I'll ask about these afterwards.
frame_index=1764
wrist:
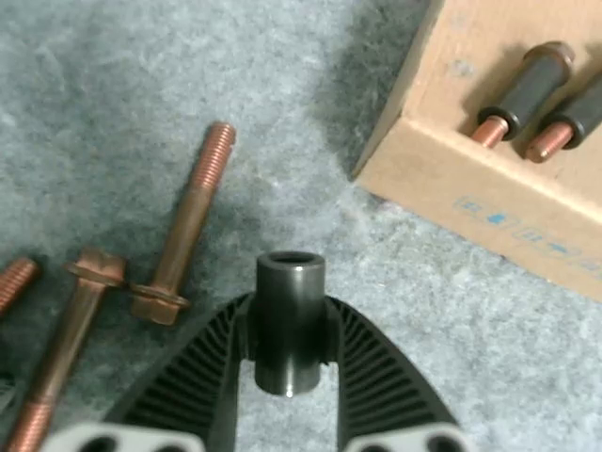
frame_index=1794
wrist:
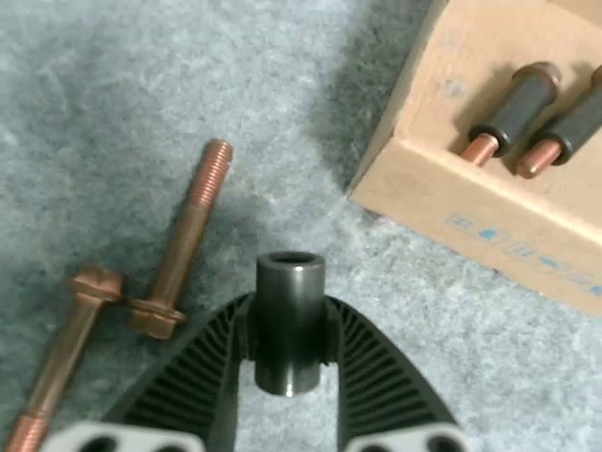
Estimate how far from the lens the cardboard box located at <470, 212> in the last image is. Around 13.4 centimeters.
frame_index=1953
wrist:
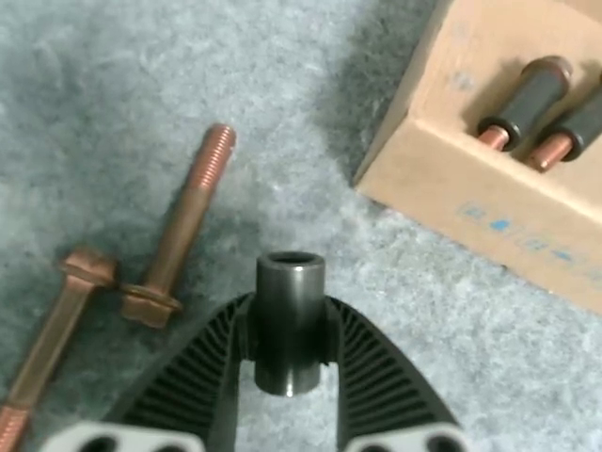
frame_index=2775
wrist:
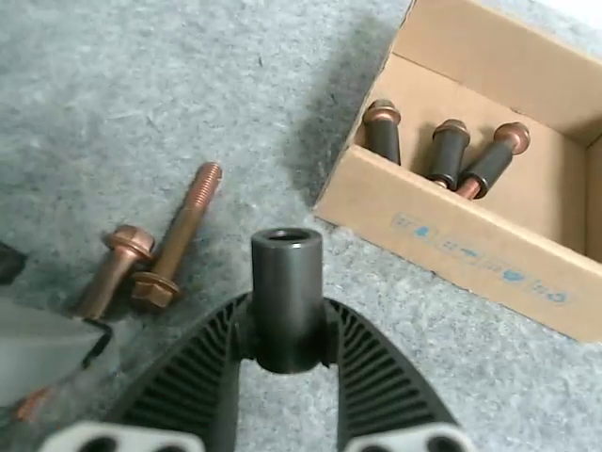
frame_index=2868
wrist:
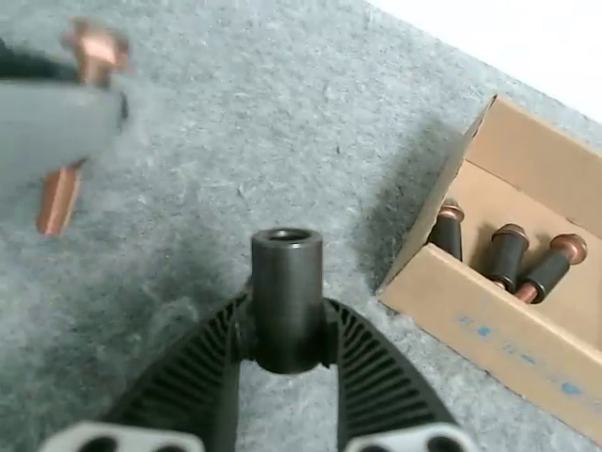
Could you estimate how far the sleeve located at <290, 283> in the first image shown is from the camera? 10.9 centimeters or so.
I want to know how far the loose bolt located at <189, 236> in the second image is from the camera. Roughly 14.5 centimeters from the viewpoint.
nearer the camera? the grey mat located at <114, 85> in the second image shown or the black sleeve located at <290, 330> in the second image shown It's the black sleeve.
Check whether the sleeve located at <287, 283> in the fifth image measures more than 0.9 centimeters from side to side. yes
